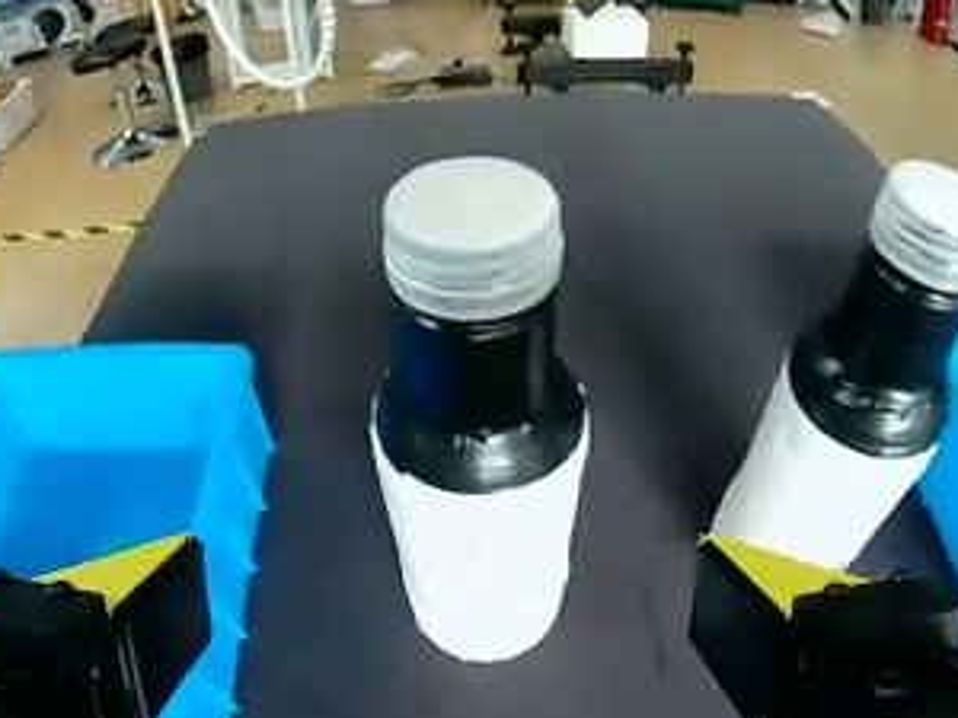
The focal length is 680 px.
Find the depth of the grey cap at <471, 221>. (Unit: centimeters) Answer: 14.3 cm
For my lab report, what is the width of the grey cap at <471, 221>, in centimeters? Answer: 3.7 cm
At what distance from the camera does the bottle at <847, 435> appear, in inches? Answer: 7.2 in
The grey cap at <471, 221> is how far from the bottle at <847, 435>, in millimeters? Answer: 133 mm
